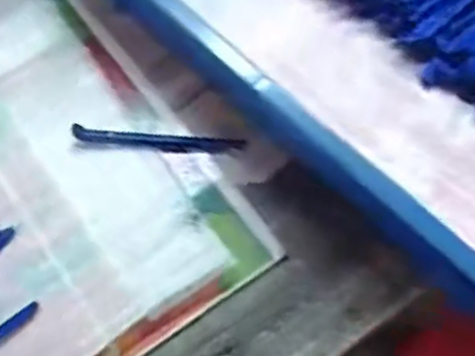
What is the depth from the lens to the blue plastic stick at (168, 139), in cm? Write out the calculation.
Opposite edges: (71, 133), (243, 149)
Actual span across the line of sight ≈ 12.7 cm
Span in the image = √((243 - 71)² + (149 - 133)²) = 173 px
Focal length ≈ 640 px
Distance = focal length × actual span / span in the image = 640 × 12.7 / 173 = 47.0 cm
